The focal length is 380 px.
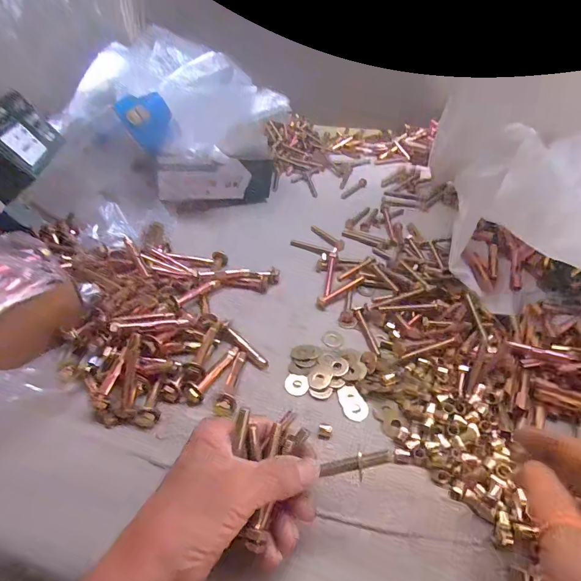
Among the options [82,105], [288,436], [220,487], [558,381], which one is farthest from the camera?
[82,105]

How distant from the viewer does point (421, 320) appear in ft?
1.284

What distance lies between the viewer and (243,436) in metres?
0.231

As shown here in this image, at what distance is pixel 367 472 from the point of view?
0.283m

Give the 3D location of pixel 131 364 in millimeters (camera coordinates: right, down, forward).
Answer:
(-131, 61, 316)

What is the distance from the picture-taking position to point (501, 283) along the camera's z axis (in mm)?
422

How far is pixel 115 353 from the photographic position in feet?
1.054

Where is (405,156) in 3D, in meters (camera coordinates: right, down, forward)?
(0.209, -0.244, 0.699)

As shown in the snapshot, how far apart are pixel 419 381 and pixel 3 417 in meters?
0.340

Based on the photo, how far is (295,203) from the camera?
584mm

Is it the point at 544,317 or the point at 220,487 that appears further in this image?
the point at 544,317

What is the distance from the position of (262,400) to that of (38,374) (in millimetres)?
184

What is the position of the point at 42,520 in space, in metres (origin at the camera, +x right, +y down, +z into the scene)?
(-0.202, 0.188, 0.312)

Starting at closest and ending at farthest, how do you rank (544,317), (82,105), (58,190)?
(544,317) → (82,105) → (58,190)

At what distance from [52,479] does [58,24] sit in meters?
0.662

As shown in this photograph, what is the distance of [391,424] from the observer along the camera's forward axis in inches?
12.54

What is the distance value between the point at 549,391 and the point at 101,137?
1.837ft

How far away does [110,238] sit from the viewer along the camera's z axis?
42.7 centimetres

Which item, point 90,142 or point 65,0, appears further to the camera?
point 65,0

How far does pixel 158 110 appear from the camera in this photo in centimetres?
45.1

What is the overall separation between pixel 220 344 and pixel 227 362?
2.6cm

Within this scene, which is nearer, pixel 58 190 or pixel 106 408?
pixel 106 408

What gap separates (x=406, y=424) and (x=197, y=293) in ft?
0.796
